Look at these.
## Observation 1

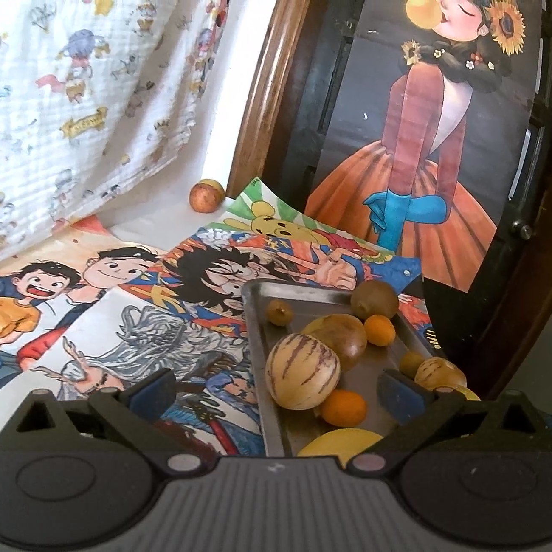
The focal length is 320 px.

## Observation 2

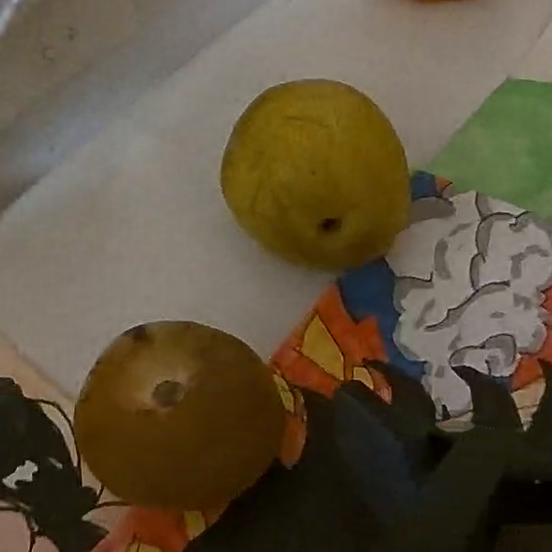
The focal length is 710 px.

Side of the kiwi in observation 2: left.
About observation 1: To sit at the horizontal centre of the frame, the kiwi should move left.
